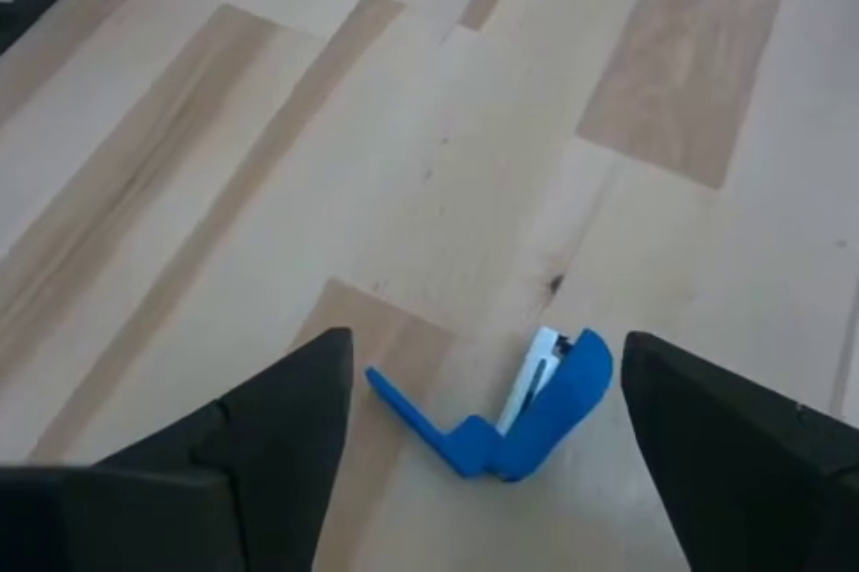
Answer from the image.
Input: How far ahead of the fingertips, along the gripper's axis, is the small blue stapler at (508,416)? (Unit: meters) Number only.
Output: 0.018
Input: From the jaws, how far left or right is the small blue stapler at (508,416)? (Unit: meters) Number only. Use signs: + is right.
Output: 0.007
Input: For the small blue stapler at (508,416), give the up-or-down offset from the gripper's boresight in the wrist image. (Unit: meters) Number only. Count up as positive.
Output: -0.028
